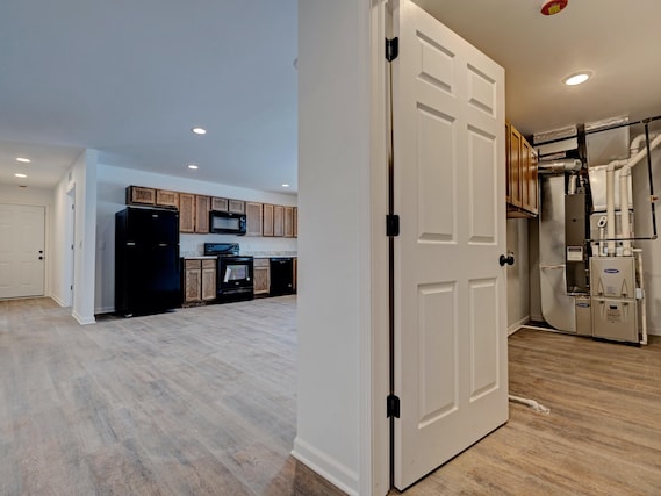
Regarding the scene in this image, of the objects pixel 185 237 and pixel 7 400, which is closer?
pixel 7 400

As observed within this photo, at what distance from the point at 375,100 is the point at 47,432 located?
2.37 metres

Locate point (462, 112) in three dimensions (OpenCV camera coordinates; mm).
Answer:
(643, -661, 1608)

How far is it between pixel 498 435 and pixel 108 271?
582 centimetres

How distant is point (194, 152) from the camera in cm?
468

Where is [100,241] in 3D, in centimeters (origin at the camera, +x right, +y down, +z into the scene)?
(-373, -11, 533)

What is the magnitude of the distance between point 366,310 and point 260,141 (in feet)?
11.7

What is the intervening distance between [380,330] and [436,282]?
1.21 feet

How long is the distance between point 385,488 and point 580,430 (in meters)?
1.24

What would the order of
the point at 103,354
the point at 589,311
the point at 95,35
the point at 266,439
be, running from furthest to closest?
the point at 589,311 > the point at 103,354 > the point at 95,35 > the point at 266,439

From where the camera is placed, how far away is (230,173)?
5.92m

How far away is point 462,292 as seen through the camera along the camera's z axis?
1586 millimetres

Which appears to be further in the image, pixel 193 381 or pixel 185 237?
pixel 185 237

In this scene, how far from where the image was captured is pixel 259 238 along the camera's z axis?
25.1 feet

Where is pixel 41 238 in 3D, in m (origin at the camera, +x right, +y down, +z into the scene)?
(-6.28, -0.20, 7.11)

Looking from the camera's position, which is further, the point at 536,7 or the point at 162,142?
the point at 162,142

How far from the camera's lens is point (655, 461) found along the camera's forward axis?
1.52 m

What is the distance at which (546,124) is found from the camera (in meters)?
3.66

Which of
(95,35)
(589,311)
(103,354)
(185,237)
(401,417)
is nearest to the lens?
(401,417)

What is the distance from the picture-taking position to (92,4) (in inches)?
73.8

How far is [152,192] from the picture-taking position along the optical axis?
18.3ft

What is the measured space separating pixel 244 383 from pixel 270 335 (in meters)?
1.45

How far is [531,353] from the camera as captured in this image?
3.15 m
